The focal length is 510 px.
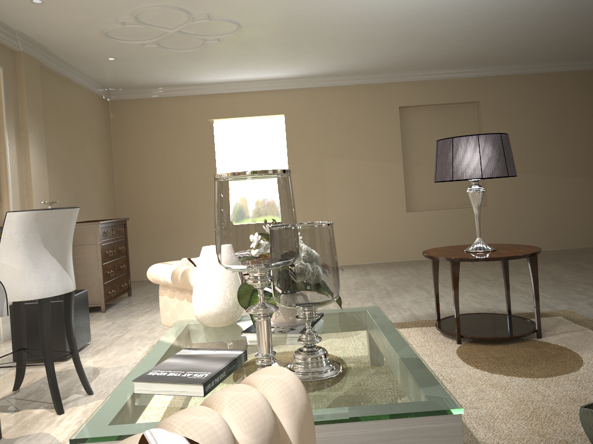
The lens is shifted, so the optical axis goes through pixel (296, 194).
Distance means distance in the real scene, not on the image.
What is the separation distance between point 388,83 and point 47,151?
13.1ft

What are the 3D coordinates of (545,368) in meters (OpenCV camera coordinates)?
(1.18, 0.83, 2.44)

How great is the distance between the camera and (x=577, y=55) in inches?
243

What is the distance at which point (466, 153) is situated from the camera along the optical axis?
2906mm

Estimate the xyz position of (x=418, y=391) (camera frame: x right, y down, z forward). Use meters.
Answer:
(1.31, 2.12, 5.50)

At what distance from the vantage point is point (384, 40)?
500 cm

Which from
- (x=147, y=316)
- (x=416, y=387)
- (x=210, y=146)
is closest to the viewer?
(x=147, y=316)

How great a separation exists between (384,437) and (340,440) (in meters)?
0.12

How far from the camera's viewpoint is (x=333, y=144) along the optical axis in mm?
6430

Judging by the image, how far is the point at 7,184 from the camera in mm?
3973

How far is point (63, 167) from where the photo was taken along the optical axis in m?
4.94

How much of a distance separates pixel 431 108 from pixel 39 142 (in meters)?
4.57

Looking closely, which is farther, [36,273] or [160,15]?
[160,15]

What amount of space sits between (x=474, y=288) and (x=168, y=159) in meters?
3.90

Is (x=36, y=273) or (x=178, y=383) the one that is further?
(x=36, y=273)

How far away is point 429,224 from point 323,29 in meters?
3.00

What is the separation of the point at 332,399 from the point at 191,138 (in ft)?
11.9

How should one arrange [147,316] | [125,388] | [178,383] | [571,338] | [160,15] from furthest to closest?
[125,388]
[147,316]
[160,15]
[571,338]
[178,383]

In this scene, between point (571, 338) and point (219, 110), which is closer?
point (571, 338)

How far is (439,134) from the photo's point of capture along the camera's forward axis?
660 centimetres

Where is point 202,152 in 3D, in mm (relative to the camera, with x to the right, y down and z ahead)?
(-1168, -521, 6405)

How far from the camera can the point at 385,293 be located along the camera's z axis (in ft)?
14.7

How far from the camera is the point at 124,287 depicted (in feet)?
16.8
